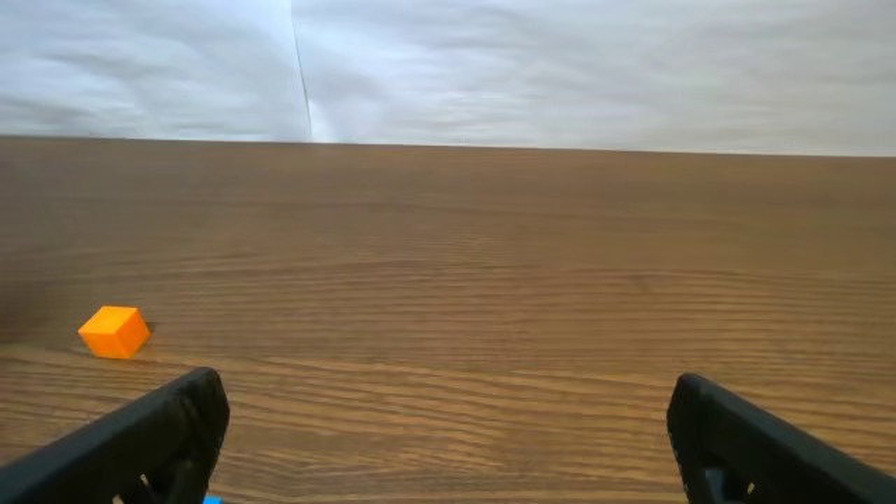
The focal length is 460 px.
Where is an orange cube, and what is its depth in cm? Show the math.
Position in the image: (114, 332)
Edge pixels: (96, 312), (137, 352)
Size in the image = √((137 − 96)² + (352 − 312)²) = 57 px
True size ≈ 4.1 cm
Depth = focal length × true size ÷ size in the image = 460 × 4.1 ÷ 57 = 33.1 cm
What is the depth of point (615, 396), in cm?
29.6
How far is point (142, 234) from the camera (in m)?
0.46
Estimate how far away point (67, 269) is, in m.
0.41
